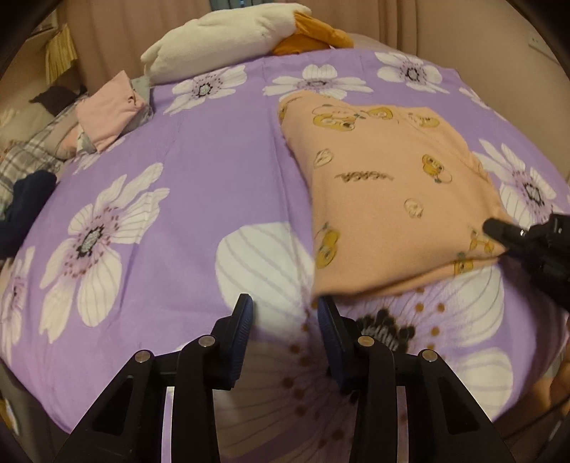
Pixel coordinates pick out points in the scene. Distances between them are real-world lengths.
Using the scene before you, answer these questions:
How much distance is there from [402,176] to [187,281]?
158mm

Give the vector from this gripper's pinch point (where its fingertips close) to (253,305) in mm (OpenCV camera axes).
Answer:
(-18, 2, -6)

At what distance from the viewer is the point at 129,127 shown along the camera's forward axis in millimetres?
417

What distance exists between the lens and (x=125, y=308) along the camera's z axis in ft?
0.426

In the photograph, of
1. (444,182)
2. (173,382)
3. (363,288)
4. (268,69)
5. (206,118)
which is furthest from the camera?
(268,69)

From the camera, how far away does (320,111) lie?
0.163 meters

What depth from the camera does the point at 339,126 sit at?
14.7 centimetres

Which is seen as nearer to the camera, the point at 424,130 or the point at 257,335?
the point at 257,335

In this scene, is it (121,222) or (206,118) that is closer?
(121,222)

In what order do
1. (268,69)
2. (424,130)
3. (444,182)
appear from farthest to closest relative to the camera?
(268,69)
(424,130)
(444,182)

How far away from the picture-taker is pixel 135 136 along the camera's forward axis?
374mm

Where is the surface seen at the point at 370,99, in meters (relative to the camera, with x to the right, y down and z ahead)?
(0.152, -0.254, 0.304)

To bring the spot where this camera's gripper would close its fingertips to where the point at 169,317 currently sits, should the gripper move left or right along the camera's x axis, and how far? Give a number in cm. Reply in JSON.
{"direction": "left", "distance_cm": 7.5}

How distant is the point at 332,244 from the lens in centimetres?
10.9

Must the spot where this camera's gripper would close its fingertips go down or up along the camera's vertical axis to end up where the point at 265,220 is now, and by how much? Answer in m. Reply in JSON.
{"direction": "up", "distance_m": 0.052}

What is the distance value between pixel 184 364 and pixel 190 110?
1.599 ft

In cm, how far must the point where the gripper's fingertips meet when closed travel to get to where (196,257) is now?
7.0

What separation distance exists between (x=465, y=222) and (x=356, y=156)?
0.285ft

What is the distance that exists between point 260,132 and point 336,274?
0.219 metres

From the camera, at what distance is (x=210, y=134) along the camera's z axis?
27.5 cm

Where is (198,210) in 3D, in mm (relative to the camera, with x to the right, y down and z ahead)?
(-73, -28, 177)

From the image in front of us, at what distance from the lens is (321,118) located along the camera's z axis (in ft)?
0.513

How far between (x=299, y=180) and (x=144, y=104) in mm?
551

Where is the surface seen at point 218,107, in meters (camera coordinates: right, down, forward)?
(-0.127, -0.265, 0.354)

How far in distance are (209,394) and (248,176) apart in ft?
0.585

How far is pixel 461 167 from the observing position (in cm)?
13.9

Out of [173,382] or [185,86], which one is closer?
[173,382]
